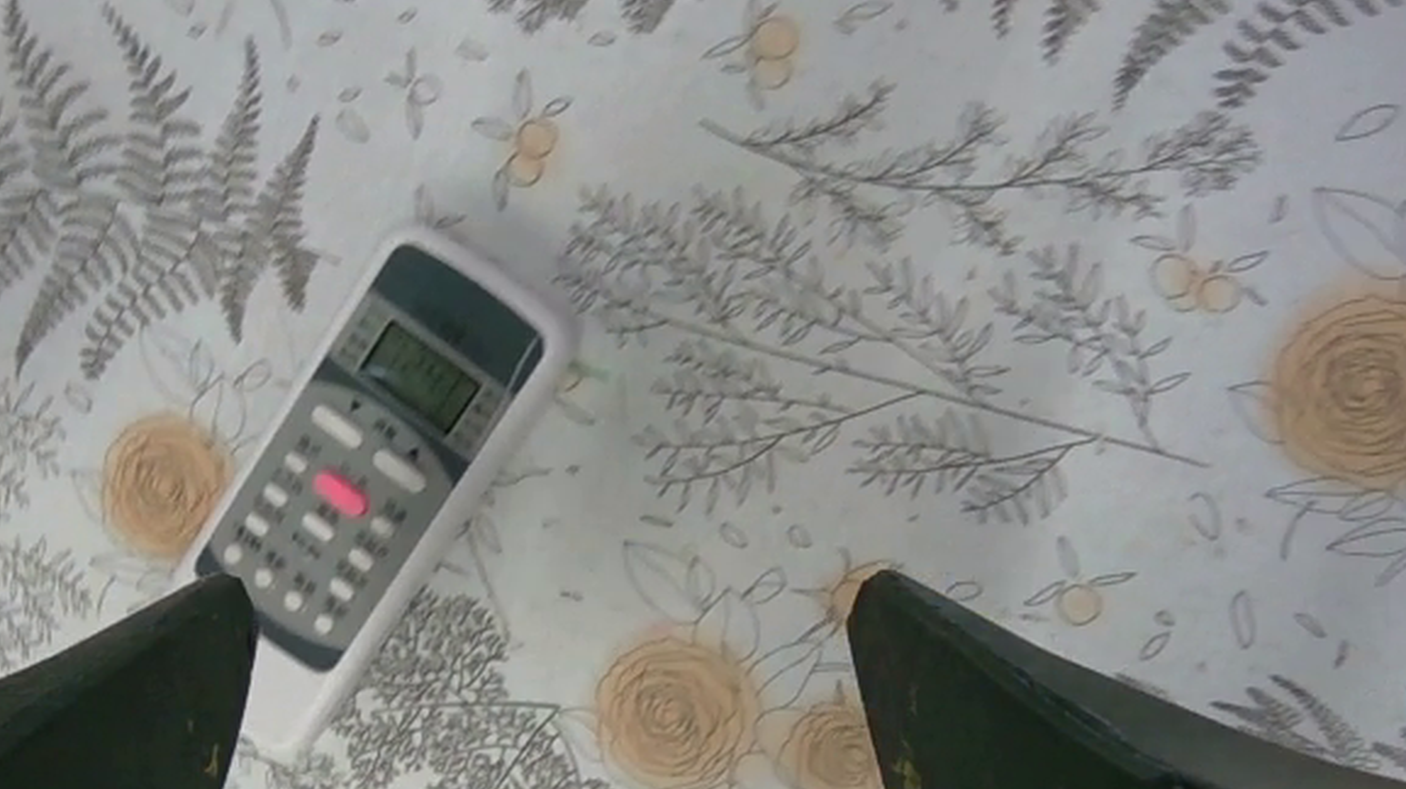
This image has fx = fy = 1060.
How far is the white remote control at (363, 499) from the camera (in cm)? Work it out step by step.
True size ≈ 5.2 cm
Endpoints: (267, 439), (444, 550)
Size in pixels = √((444 - 267)² + (550 - 439)²) = 209 px
Distance = focal length · true size / size in pixels = 1060 · 5.2 / 209 = 26.4 cm
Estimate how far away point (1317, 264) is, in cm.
22.9
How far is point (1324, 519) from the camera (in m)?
0.23
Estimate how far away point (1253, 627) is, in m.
0.23
